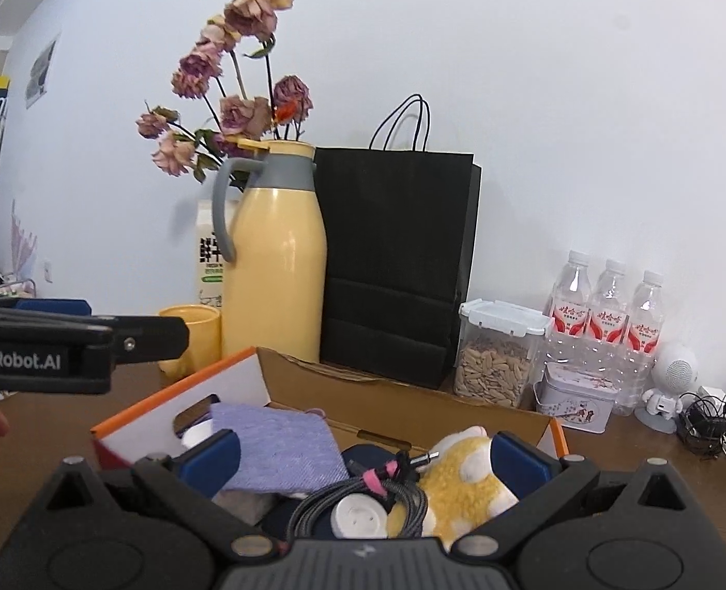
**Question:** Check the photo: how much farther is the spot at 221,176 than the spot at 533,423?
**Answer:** The extra depth of the spot at 221,176 over the spot at 533,423 is 8.4 centimetres.

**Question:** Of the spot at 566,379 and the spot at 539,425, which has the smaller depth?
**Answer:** Between the spot at 566,379 and the spot at 539,425, the one closer to the camera is the spot at 539,425.

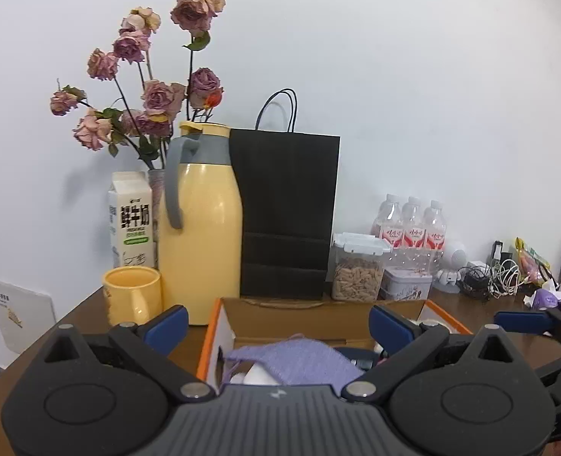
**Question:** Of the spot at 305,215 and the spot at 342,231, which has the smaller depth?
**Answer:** Between the spot at 305,215 and the spot at 342,231, the one closer to the camera is the spot at 305,215.

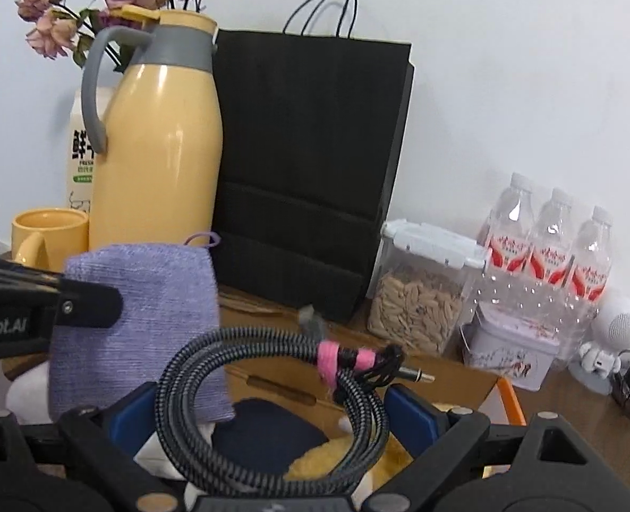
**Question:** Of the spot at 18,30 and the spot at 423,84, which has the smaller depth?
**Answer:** Between the spot at 18,30 and the spot at 423,84, the one closer to the camera is the spot at 423,84.

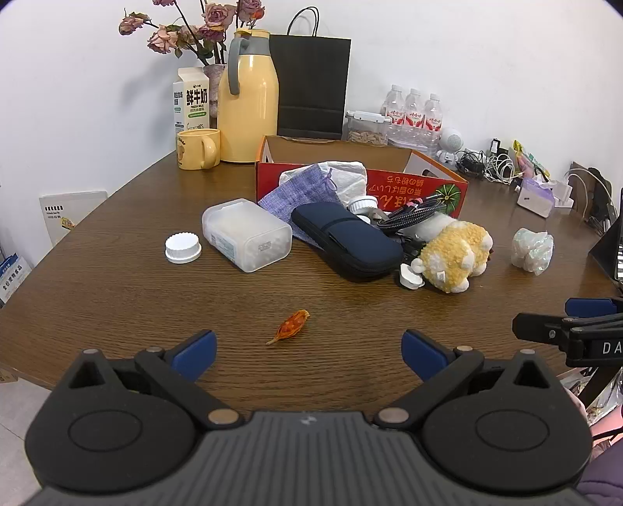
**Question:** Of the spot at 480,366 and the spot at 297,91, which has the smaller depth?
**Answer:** Between the spot at 480,366 and the spot at 297,91, the one closer to the camera is the spot at 480,366.

